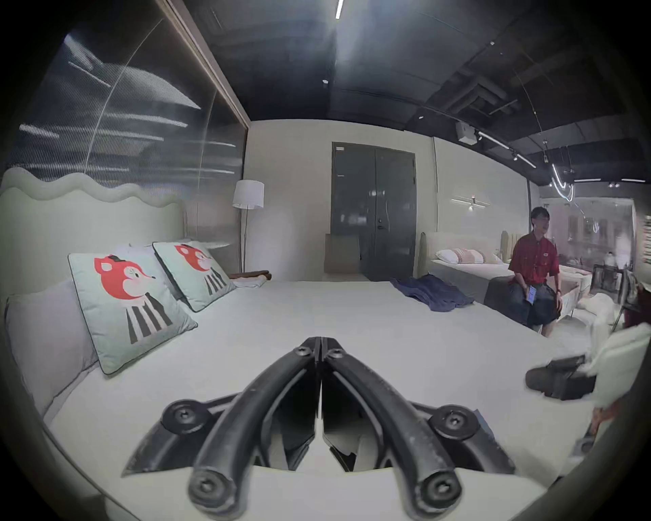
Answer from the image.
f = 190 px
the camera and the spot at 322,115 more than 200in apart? no
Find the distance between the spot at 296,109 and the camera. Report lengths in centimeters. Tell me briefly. The estimated depth of the spot at 296,109 from the camera is 253.5cm.
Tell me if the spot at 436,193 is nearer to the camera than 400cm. yes
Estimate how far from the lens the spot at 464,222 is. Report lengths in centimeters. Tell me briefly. Seen from the camera, the spot at 464,222 lies at a depth of 300.0cm.
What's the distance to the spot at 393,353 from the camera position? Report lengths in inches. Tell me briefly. In camera coordinates, the spot at 393,353 has a depth of 19.9in.
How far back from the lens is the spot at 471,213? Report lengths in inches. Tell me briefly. The spot at 471,213 appears at a camera distance of 117.6in.
